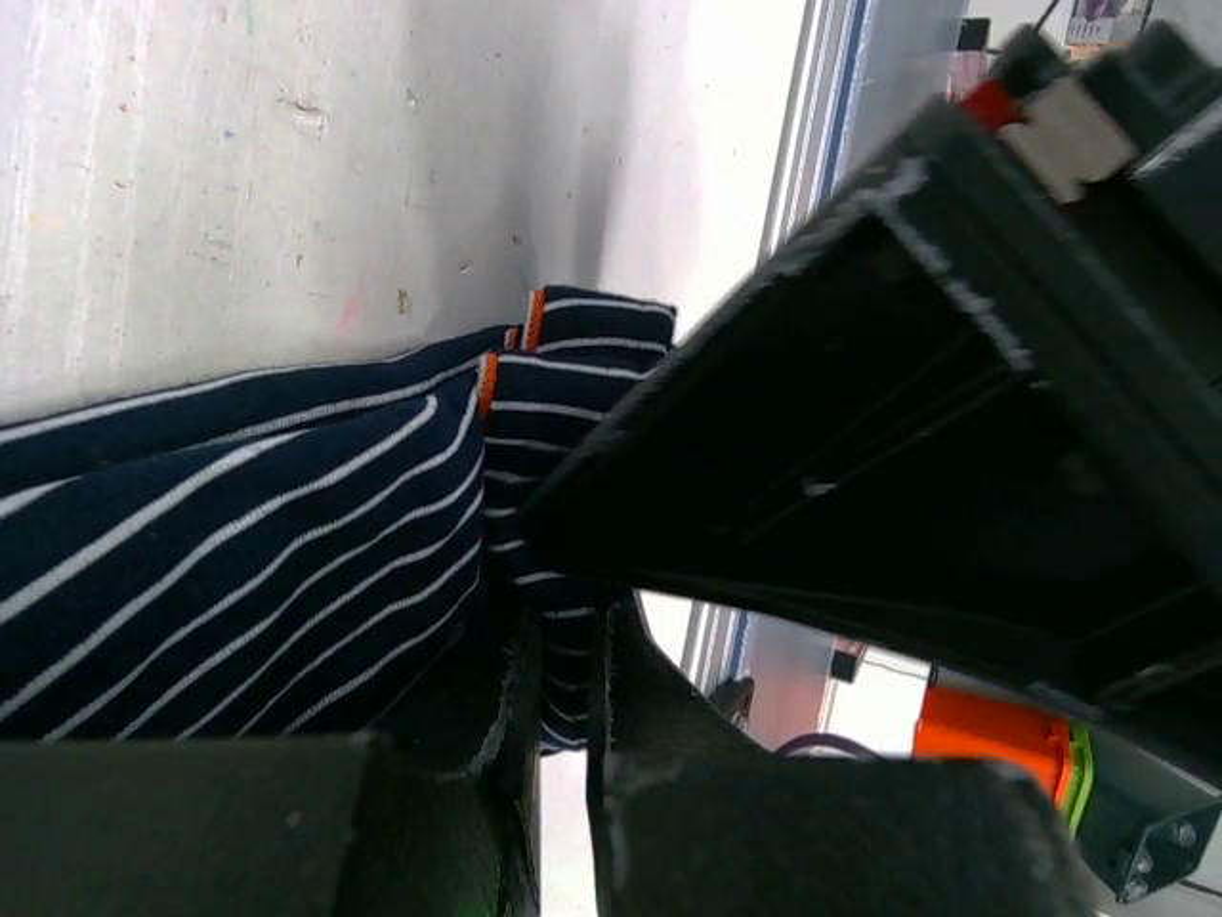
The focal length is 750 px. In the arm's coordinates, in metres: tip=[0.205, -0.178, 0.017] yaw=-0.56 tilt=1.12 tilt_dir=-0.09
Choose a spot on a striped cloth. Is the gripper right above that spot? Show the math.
Striped cloth: pixel (243, 554)
Going straight down, the gripper lands at: (509, 564)
Gap right in the picture ≈ -0.062 m
Gap up in the picture ≈ 0.037 m
Picture right, in the arm's axes = (cos(yaw), sin(yaw)) = (cos(-0.56), sin(-0.56)) = (0.847, -0.531)
Picture up, in the arm's axes = (-sin(yaw), cos(yaw)) = (0.531, 0.847)
Move = gap right · picture right + gap up · picture up = -0.062 · (0.847, -0.531) + 0.037 · (0.531, 0.847) = (-0.033, 0.064) m
Target = tip + move = (0.205, -0.178) + (-0.033, 0.064) = (0.172, -0.114) m
Length of the move = √((-0.033)² + 0.064²) = 0.072 m
Lined up (within 0.02 m)? 0.072 ≥ 0.02, so no
